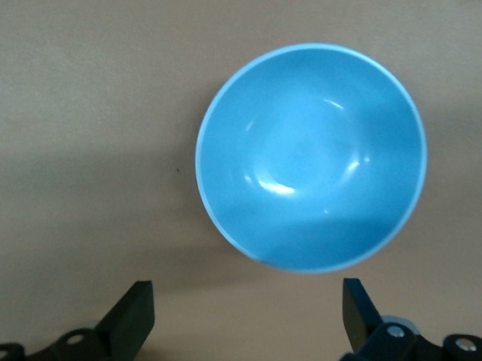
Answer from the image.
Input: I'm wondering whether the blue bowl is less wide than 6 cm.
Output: nope
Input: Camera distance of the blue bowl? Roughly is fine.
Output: 24 cm
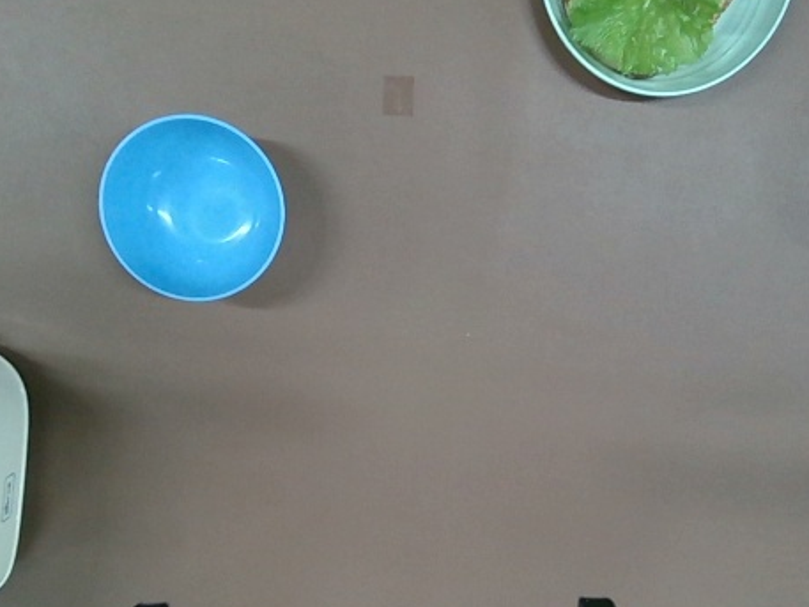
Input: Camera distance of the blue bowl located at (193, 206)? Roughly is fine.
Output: 55 cm
